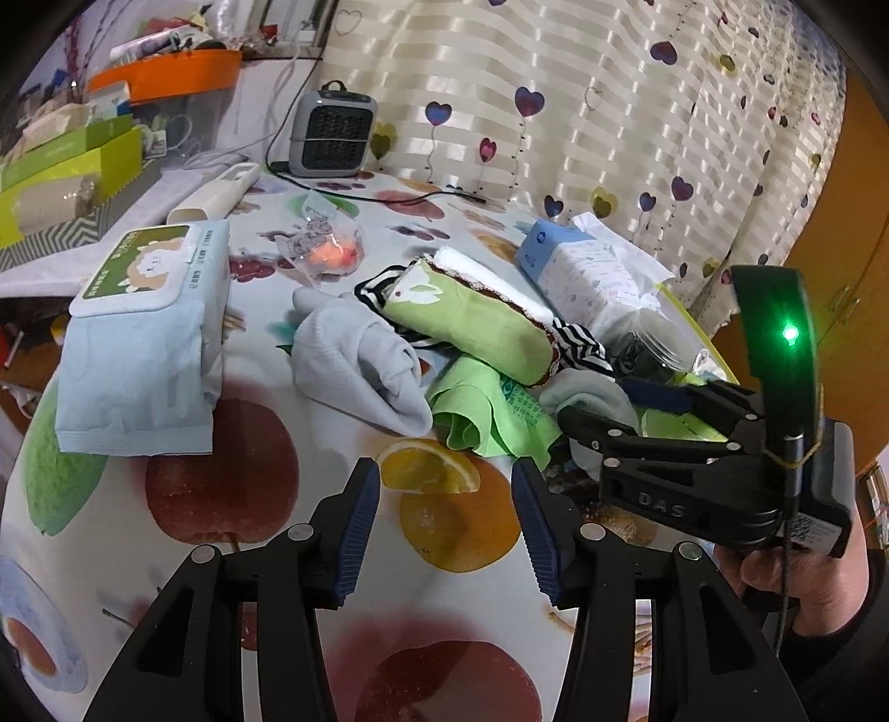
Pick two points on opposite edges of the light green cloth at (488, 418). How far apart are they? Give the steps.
Real size ~ 8.1 cm
Edges: (434, 386), (549, 454)
Apparent size = sqrt((549 - 434)**2 + (454 - 386)**2) = 134 px
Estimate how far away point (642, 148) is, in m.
0.523
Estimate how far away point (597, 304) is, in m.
0.265
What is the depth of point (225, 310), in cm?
19.9
